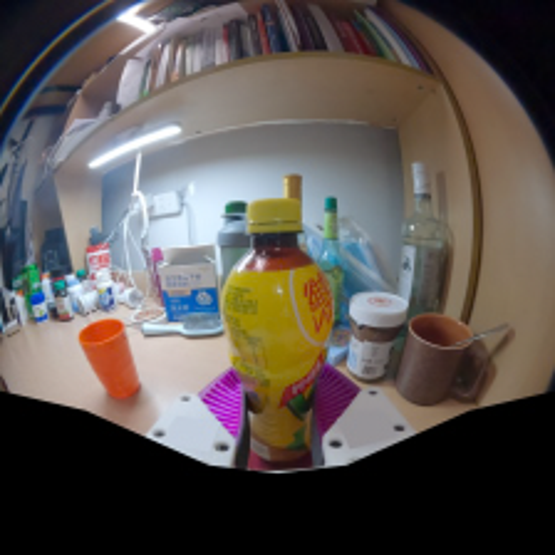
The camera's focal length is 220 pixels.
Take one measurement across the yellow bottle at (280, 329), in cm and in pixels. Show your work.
True span ≈ 4.9 cm
Opposite edges: (226, 329), (330, 329)
Apparent span = 330 - 226 = 104 px
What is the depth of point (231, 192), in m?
0.610
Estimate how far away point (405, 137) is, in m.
0.365
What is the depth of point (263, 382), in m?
0.097
